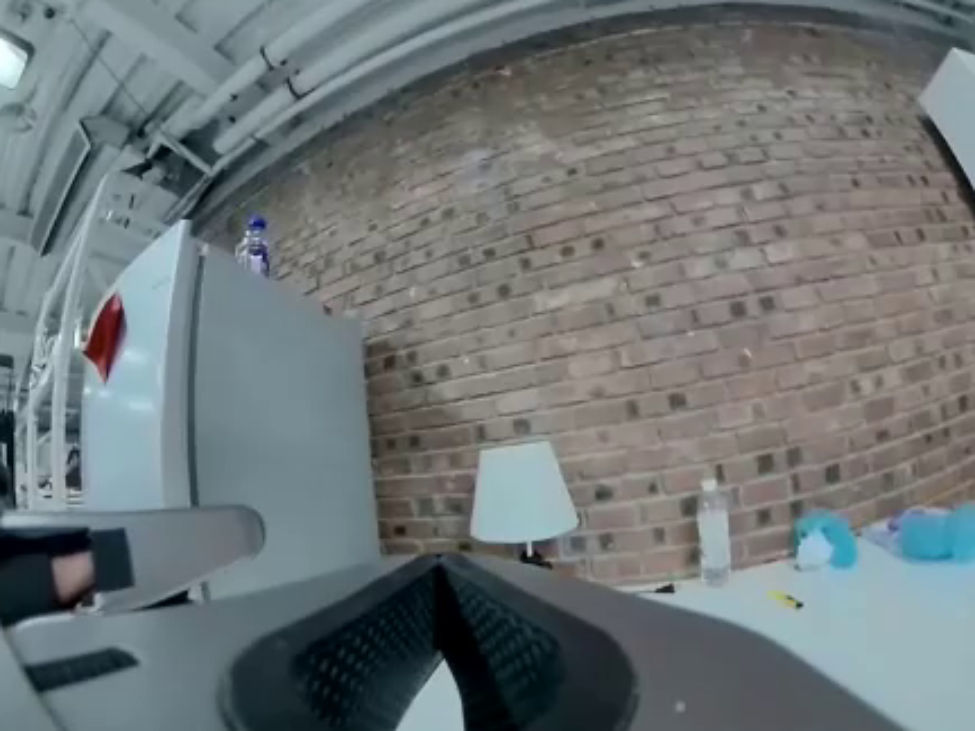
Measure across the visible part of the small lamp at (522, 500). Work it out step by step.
Real size ~ 18.1 cm
Opposite edges: (476, 495), (573, 507)
Apparent size = sqrt((573 - 476)**2 + (507 - 495)**2) = 98 px
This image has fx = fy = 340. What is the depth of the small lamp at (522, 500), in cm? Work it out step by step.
Depth = focal length * real size / apparent size = 340 * 18.1 / 98 = 62.8 cm
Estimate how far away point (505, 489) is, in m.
0.597
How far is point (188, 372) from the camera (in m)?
0.448
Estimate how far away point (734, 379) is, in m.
0.618
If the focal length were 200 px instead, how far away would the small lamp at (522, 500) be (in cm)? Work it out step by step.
Depth = focal length * real size / apparent size = 200 * 18.1 / 98 = 36.9 cm
